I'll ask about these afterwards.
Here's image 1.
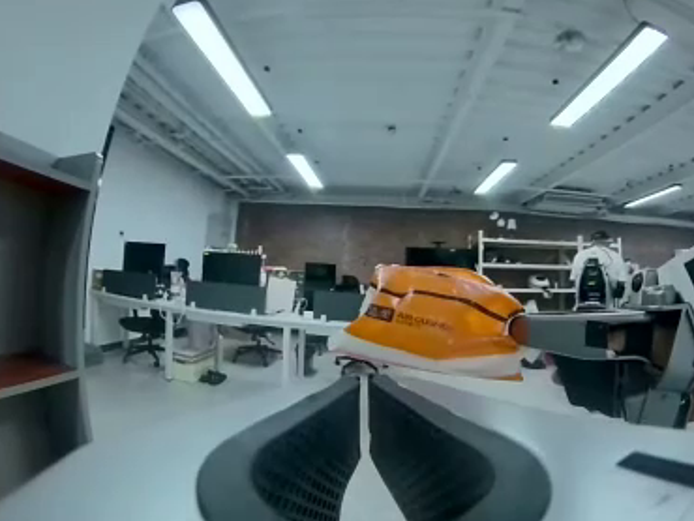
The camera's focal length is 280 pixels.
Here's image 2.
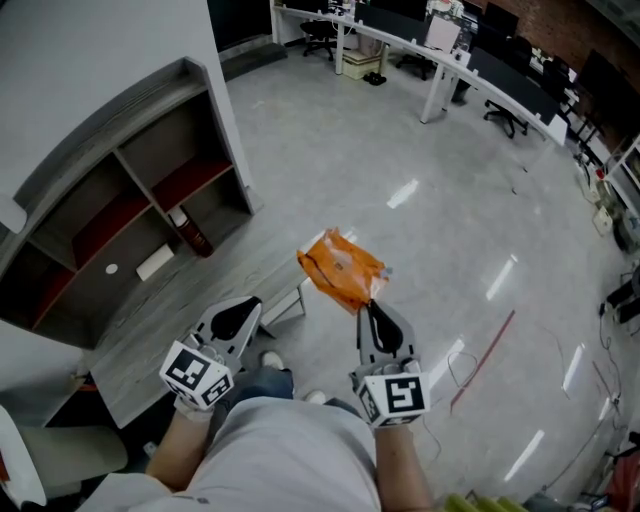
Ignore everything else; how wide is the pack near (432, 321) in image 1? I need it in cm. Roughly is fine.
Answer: 8 centimeters
